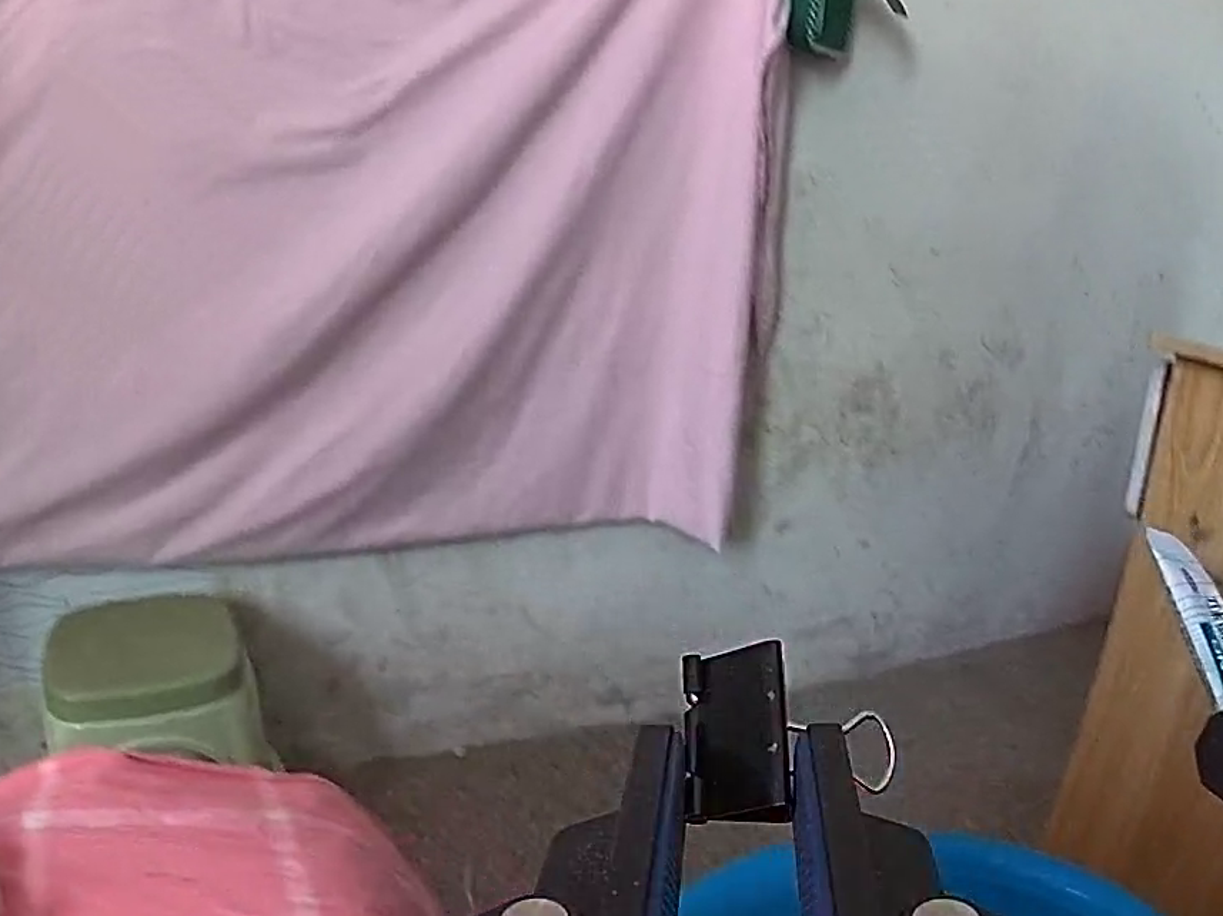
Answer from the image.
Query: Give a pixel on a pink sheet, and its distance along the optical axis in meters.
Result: [197, 139], 0.72 m
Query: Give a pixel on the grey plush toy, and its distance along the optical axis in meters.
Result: grey plush toy not found
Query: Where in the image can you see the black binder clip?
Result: [735, 731]
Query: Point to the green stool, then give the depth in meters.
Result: [147, 674], 0.70 m
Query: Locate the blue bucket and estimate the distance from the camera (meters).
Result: [1082, 895], 0.37 m
